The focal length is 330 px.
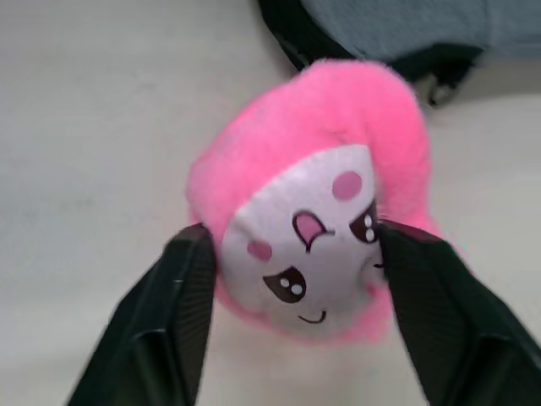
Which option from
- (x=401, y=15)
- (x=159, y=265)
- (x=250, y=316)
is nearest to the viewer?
(x=159, y=265)

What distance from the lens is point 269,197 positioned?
86 millimetres

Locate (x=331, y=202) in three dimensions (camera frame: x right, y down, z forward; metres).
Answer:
(0.017, 0.001, 0.089)

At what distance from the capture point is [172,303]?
6.5cm

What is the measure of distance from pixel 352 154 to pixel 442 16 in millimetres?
93

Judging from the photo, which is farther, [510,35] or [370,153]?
[510,35]

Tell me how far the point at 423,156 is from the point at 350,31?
6.7cm

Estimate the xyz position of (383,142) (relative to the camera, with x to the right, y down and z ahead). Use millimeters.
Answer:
(32, -16, 93)

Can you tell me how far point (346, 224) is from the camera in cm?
9.1

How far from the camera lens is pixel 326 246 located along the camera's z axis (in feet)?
0.300

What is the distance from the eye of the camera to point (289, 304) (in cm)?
9.8

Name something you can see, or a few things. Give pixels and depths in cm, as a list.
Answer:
- plush toy (313,236): 9.0 cm

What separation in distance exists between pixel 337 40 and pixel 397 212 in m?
0.077

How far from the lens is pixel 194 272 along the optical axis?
0.247 ft

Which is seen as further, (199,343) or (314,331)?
(314,331)

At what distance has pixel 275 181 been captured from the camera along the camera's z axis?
85mm

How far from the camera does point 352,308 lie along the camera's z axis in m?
0.100
